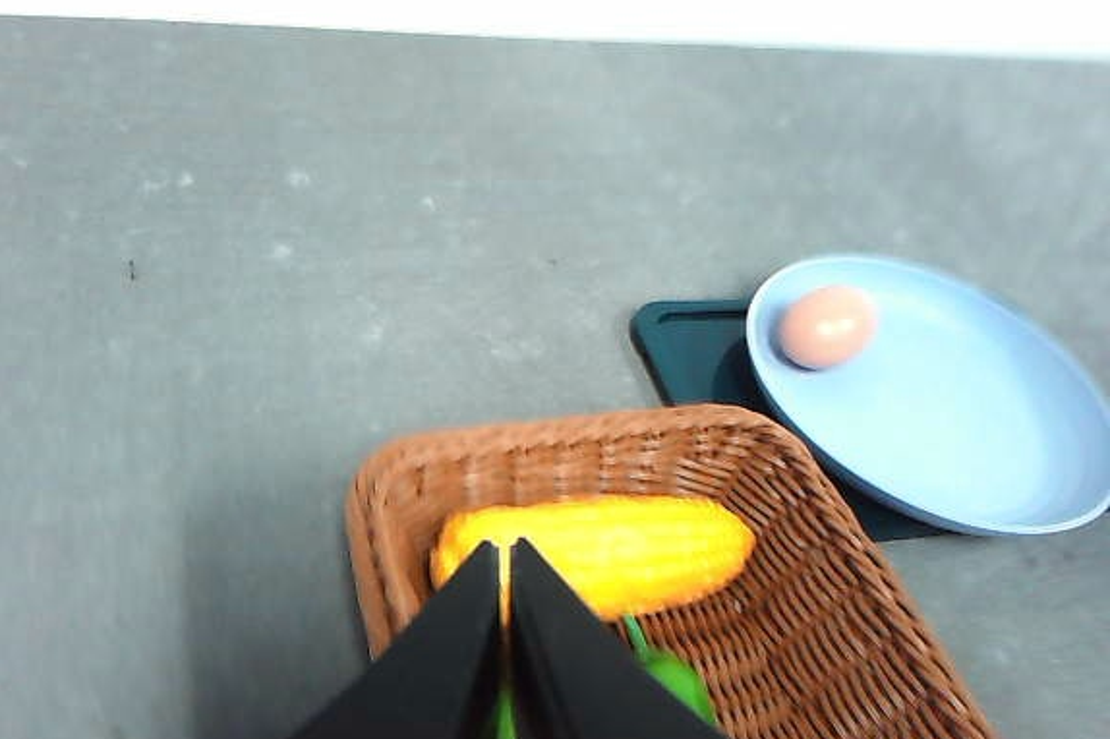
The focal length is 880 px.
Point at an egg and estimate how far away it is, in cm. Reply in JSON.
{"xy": [828, 325], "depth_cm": 48.7}
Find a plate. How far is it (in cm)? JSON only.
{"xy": [962, 418], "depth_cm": 50.6}
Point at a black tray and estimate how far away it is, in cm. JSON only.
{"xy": [691, 341], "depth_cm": 51.4}
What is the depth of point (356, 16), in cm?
70.9
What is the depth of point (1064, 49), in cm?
95.6
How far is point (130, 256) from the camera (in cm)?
48.2
